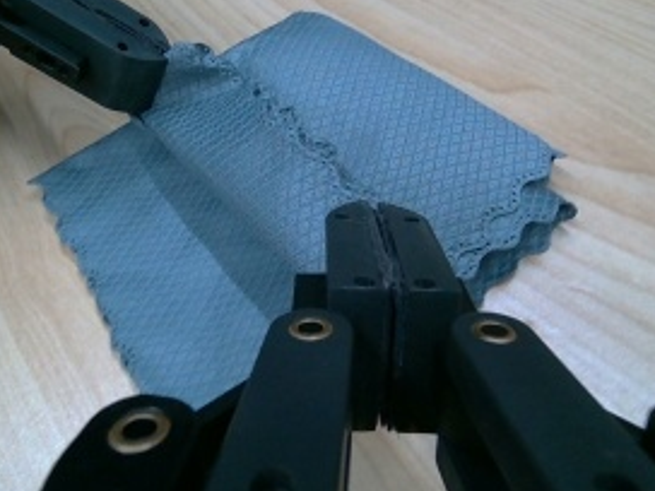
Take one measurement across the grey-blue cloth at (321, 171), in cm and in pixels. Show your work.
True span ≈ 12.4 cm
Endpoints: (83, 266), (484, 108)
Span in the image = √((484 − 83)² + (266 − 108)²) = 431 px
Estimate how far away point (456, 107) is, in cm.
14.5
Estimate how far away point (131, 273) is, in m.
0.147
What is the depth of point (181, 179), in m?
0.168
